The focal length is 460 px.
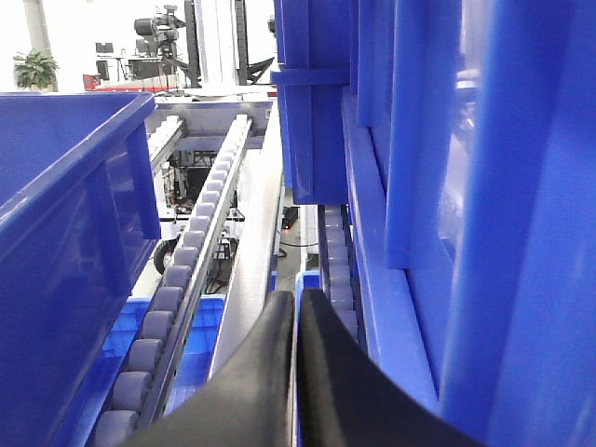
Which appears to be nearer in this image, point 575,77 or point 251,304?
point 575,77

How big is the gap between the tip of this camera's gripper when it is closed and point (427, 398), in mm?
60

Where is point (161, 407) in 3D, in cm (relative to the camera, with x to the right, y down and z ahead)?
(-10.6, 15.7, 36.5)

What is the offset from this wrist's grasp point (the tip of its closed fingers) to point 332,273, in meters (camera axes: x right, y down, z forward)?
(0.041, 0.041, 0.382)

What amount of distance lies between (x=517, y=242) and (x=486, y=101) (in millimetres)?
38

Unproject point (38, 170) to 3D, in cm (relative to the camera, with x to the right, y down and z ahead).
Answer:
(-28.6, -4.2, 51.7)

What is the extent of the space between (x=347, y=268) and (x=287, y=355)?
42.9cm

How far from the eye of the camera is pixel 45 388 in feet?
0.966

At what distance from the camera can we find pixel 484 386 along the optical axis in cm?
13.8

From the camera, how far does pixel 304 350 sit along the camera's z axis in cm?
9.5

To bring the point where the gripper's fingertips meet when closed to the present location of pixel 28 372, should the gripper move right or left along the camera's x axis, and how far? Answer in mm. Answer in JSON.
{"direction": "left", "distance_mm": 159}

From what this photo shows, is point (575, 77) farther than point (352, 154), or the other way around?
point (352, 154)

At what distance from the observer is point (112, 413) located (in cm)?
31.6

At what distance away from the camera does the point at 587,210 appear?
0.320ft

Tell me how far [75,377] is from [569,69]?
36.4 centimetres

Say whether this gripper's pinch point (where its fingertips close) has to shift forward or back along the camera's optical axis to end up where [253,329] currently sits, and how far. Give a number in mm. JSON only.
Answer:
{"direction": "back", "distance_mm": 28}

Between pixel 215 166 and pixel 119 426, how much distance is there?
39.4cm

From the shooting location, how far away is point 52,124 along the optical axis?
19.34 inches

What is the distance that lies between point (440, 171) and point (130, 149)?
346 mm

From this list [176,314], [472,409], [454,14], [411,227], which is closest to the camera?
[472,409]

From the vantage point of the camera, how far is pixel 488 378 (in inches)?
5.35

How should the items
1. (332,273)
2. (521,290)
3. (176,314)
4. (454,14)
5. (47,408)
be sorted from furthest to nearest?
1. (332,273)
2. (176,314)
3. (47,408)
4. (454,14)
5. (521,290)

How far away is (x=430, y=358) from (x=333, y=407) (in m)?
0.128

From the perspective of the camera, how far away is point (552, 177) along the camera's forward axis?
106 mm

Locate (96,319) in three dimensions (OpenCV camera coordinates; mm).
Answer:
(-165, 92, 384)

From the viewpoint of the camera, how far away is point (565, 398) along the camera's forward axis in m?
0.108

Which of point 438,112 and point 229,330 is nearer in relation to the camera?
point 438,112
